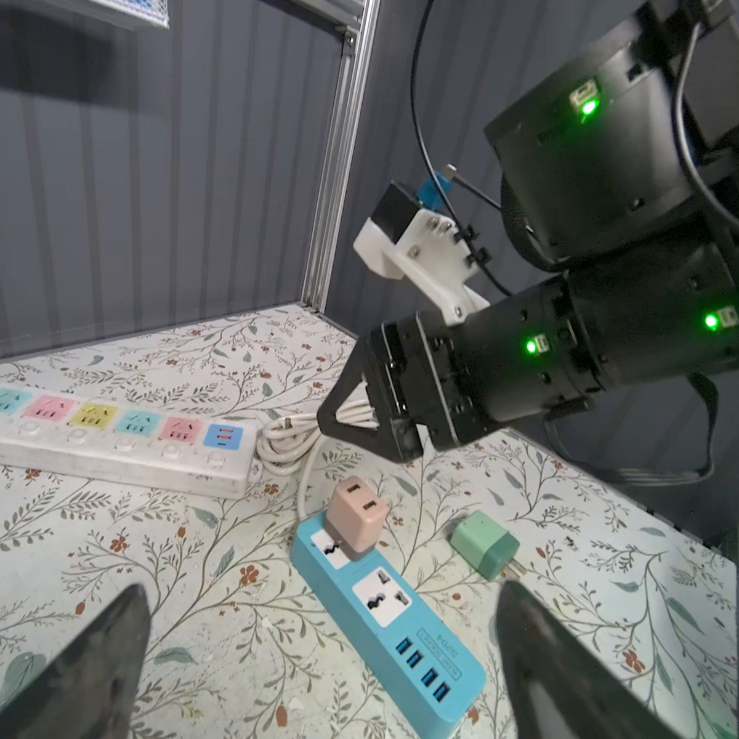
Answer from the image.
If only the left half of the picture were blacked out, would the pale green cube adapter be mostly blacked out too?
no
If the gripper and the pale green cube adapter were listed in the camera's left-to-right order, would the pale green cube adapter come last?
yes
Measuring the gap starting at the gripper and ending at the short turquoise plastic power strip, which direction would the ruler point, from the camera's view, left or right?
right
